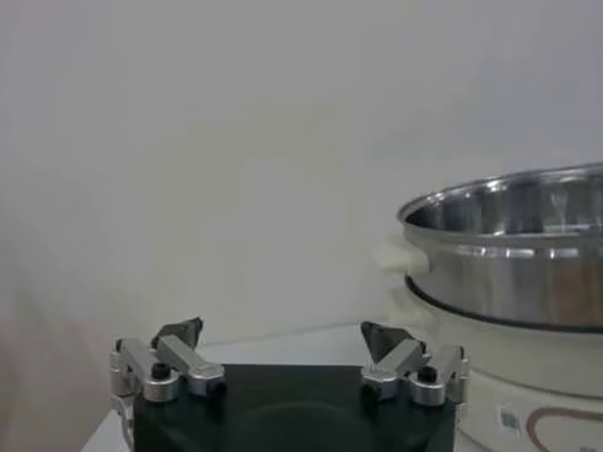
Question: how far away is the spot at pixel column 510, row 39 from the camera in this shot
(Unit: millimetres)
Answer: 597 mm

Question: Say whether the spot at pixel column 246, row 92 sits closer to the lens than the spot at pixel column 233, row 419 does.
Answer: Nope

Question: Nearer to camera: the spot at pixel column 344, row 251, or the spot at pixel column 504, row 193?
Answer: The spot at pixel column 504, row 193

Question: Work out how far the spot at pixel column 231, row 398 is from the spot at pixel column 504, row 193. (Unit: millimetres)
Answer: 467 mm

